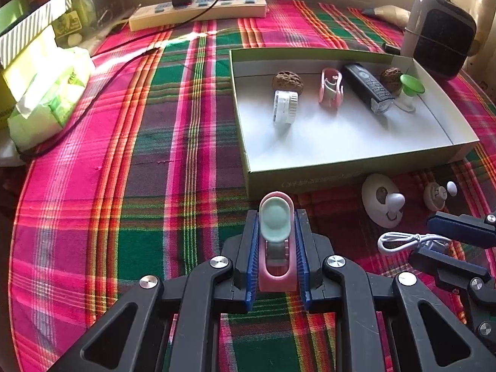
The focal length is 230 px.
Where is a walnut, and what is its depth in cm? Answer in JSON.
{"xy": [286, 80], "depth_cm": 20.3}
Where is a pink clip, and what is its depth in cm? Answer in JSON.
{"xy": [331, 88], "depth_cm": 21.7}
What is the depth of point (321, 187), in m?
0.161
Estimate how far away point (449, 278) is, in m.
0.088
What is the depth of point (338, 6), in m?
0.461
